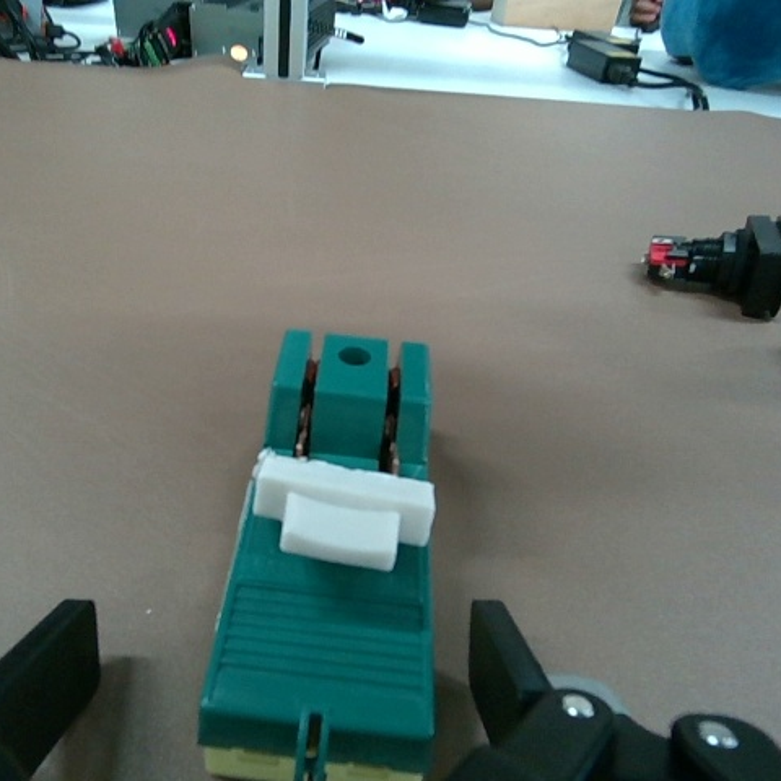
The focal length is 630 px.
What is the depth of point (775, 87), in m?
0.779
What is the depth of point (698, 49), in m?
0.778
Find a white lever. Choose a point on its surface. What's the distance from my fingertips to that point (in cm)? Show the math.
Where the fingertips would meet: pixel (284, 635), depth ≈ 16.4 cm
White lever: pixel (344, 513), depth ≈ 13.0 cm
Ahead = object depth - fingertip depth = 13.0 - 16.4 = -3.4 cm
Right of the fingertips ≈ 1.4 cm
Down from the fingertips ≈ -3.8 cm
Straight-line distance = √(ahead² + right² + down²) = √((-3.4)² + 1.4² + (-3.8)²) = 5.3 cm
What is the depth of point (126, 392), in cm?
23.0
